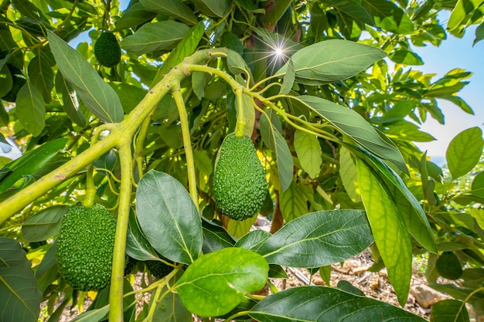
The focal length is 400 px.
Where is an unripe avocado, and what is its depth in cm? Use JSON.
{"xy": [238, 178], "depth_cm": 50.5}
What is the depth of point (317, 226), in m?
0.450
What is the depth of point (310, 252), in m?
0.438
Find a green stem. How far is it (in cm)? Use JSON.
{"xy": [185, 141], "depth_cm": 46.1}
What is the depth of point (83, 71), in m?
0.478
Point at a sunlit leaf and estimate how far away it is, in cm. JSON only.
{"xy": [221, 280], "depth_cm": 34.5}
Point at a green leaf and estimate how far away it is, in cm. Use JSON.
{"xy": [387, 231], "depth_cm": 41.8}
